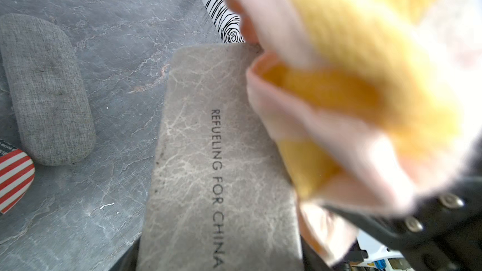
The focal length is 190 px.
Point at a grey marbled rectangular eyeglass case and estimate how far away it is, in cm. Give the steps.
Pixel: (51, 107)
Opposite edges: (30, 16), (64, 164)
Size in pixels = √((64 − 30)² + (164 − 16)²) = 152 px
Physical size ≈ 15.9 cm
Distance = focal length × physical size ÷ size in pixels = 190 × 15.9 ÷ 152 = 19.9 cm
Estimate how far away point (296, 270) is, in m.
0.072
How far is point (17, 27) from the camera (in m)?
0.193
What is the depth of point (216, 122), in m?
0.099
